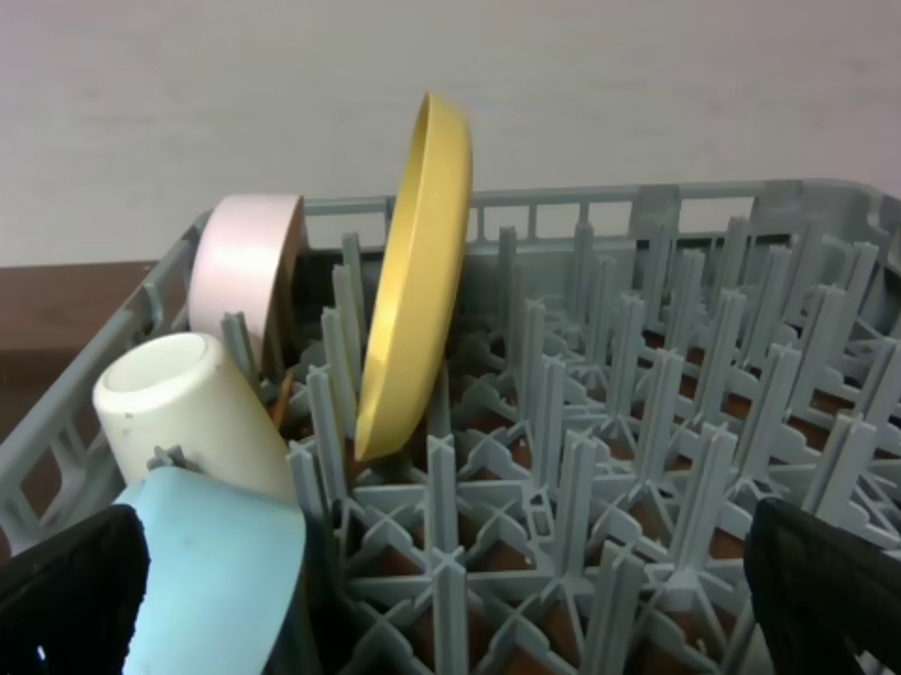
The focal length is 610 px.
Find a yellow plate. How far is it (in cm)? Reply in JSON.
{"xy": [425, 246], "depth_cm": 22.2}
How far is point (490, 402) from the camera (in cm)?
37.0
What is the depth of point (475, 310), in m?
0.46
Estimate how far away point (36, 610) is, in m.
0.07
